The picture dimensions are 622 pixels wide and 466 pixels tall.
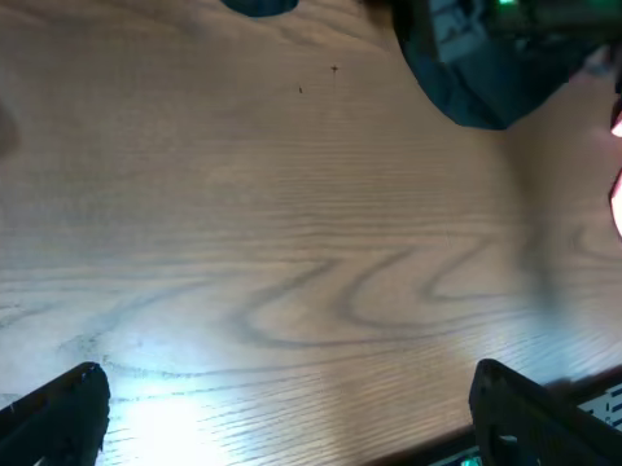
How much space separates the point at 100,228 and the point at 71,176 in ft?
0.127

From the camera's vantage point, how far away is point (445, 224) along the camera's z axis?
0.426 metres

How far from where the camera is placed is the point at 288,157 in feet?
1.123

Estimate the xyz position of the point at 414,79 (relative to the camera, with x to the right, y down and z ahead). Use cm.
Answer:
(9.5, -14.3, 39.8)

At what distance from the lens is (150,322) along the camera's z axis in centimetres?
29.8

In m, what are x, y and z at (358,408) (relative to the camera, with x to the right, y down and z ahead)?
(0.043, 0.162, 0.390)

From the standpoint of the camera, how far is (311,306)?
14.18 inches

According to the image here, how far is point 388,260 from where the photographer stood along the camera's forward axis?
39.6cm

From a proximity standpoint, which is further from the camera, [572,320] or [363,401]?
[572,320]

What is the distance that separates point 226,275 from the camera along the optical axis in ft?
1.060

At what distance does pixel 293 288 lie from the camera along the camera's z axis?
1.152ft

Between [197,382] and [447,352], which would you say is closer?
[197,382]

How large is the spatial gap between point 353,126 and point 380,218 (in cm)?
8.6

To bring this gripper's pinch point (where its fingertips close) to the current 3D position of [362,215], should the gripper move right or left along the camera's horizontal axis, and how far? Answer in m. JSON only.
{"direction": "right", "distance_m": 0.052}

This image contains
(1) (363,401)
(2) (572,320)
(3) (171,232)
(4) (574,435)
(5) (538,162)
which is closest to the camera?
(4) (574,435)

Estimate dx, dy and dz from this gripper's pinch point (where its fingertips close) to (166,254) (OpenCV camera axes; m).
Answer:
(-0.098, -0.018, 0.206)

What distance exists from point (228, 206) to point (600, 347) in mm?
530

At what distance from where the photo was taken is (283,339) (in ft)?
1.146

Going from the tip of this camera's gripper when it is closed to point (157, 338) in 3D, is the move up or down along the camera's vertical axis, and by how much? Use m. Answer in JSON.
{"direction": "down", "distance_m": 0.044}

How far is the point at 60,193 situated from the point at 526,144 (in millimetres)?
459

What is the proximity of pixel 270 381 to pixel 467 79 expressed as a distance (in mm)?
324

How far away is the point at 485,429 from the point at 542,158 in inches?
18.60

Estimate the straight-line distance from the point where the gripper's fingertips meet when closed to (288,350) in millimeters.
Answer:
266

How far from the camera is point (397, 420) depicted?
0.413 m

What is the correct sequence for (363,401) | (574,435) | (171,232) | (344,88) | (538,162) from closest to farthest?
1. (574,435)
2. (171,232)
3. (344,88)
4. (363,401)
5. (538,162)

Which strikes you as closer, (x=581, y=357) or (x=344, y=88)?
(x=344, y=88)

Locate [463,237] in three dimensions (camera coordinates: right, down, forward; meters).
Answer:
(0.154, 0.005, 0.440)
